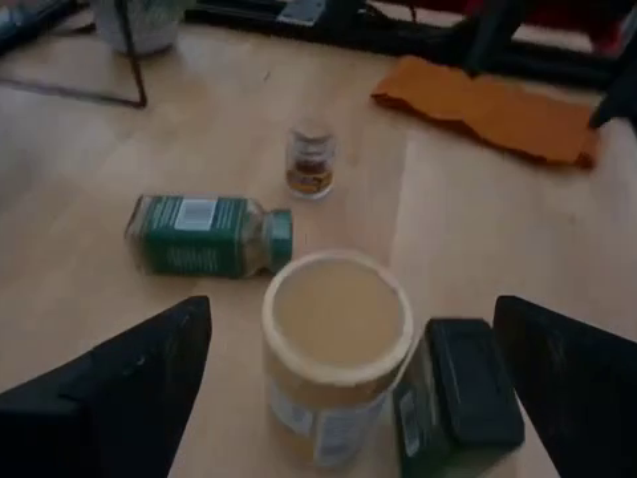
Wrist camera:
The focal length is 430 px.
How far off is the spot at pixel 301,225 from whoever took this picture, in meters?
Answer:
0.344 meters
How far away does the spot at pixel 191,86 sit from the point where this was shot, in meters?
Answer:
0.474 meters
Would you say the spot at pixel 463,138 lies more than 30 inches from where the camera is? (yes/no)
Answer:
no
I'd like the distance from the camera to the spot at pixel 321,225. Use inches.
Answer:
13.6 inches
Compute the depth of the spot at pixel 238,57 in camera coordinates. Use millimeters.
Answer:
528 millimeters
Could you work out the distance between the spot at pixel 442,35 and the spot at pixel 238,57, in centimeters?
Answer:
25.8 centimeters
